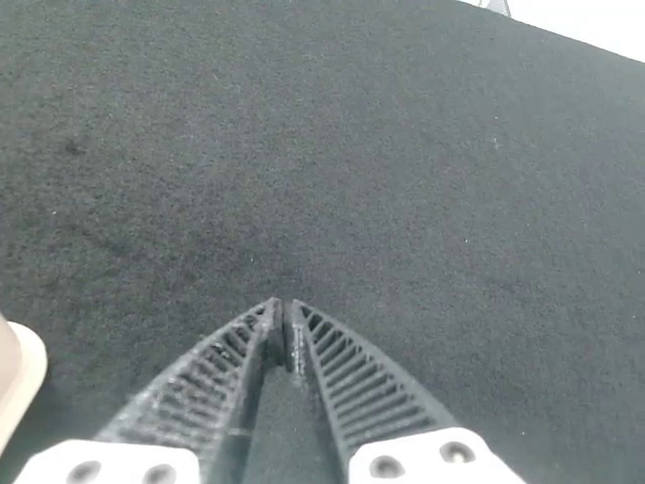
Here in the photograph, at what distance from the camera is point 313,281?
0.193m

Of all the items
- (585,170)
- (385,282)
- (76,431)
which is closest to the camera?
(76,431)

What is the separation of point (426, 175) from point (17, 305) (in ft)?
0.614

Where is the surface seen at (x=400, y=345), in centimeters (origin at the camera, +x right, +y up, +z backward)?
(3.4, -4.5, -18.7)

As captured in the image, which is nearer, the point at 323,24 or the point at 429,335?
the point at 429,335

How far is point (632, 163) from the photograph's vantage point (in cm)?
28.1

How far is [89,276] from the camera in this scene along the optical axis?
176 millimetres

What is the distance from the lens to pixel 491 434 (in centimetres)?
17.8

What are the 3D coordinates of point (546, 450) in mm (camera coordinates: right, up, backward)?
(89, -83, -178)

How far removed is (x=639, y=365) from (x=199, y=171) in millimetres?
219

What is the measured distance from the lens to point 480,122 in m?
0.264

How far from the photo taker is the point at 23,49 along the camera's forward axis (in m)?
0.224

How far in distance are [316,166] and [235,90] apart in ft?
0.200

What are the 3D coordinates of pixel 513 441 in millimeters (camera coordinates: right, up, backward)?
(76, -79, -177)

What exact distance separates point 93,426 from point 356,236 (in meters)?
0.125

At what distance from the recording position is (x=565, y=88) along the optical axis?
11.80 inches

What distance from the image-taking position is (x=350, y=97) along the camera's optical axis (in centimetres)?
25.2

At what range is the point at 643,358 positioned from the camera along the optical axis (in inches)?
8.31

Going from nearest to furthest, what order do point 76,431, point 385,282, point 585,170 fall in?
1. point 76,431
2. point 385,282
3. point 585,170

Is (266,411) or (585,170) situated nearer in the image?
(266,411)

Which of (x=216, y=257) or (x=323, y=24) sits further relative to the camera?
(x=323, y=24)

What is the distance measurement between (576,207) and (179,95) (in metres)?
0.215

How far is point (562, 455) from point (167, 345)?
6.21 inches
